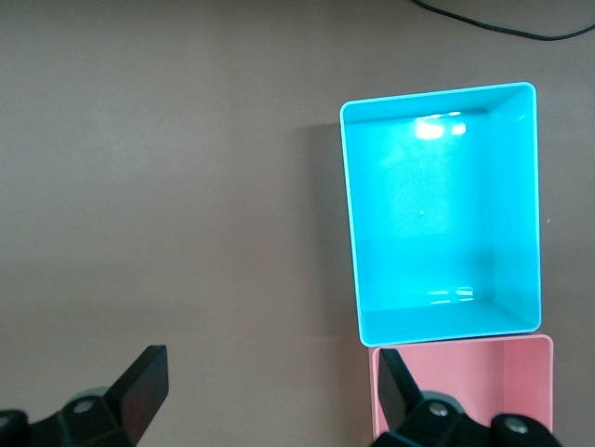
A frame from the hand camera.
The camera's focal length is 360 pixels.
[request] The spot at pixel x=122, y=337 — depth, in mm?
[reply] It's 588 mm away.
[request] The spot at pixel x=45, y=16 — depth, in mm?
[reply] It's 538 mm away.
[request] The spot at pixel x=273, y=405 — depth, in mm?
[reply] It's 595 mm away.
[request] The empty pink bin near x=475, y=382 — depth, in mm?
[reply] It's 582 mm away.
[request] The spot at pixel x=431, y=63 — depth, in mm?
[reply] It's 533 mm away.
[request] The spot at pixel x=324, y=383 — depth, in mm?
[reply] It's 589 mm away.
